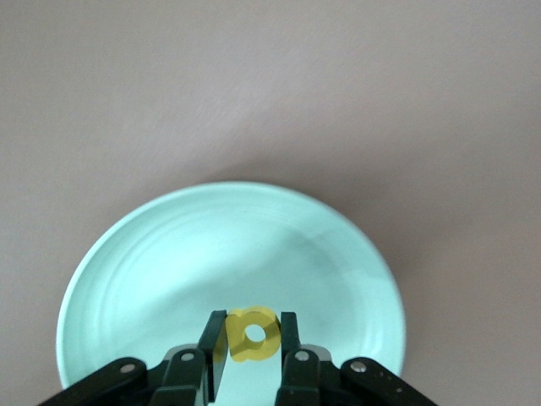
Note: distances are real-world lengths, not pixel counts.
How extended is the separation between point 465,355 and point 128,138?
265mm

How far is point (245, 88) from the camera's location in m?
0.189

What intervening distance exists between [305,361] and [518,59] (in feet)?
0.702

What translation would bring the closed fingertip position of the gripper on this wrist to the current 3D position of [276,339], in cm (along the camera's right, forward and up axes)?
(1.2, -0.6, -0.2)

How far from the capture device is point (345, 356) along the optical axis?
0.211 meters

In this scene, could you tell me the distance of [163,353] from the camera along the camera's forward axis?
206 millimetres

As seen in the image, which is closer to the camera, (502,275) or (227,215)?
(227,215)

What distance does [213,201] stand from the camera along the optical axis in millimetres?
182

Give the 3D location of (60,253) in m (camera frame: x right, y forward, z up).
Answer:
(-0.130, 0.198, -0.028)

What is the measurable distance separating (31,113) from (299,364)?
194mm

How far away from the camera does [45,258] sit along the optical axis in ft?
0.649

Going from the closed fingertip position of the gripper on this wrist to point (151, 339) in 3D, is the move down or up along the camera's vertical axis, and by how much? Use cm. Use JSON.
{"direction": "down", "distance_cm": 2.1}

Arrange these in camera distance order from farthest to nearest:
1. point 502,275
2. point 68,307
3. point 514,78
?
point 502,275
point 514,78
point 68,307

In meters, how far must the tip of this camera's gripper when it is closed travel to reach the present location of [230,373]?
0.068

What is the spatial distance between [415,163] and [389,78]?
0.054 m

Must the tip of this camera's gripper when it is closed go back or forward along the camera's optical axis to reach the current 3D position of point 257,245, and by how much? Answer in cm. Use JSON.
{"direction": "forward", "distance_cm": 3.4}

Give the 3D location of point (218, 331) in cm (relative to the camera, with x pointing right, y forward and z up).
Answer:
(-2.4, 14.2, -5.4)

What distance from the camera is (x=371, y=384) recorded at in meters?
0.100

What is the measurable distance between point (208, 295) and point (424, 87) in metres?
0.182

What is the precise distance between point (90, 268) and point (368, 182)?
0.167m

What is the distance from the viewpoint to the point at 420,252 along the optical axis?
0.697 ft

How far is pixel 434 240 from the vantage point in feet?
0.695

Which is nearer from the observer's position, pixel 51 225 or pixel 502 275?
pixel 51 225

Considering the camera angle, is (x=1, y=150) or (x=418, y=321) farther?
(x=418, y=321)

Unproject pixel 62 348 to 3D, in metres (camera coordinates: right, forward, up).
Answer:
(-0.117, 0.180, -0.078)

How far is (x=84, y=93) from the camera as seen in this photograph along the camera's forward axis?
0.603 feet

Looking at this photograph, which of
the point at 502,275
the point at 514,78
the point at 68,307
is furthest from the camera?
the point at 502,275
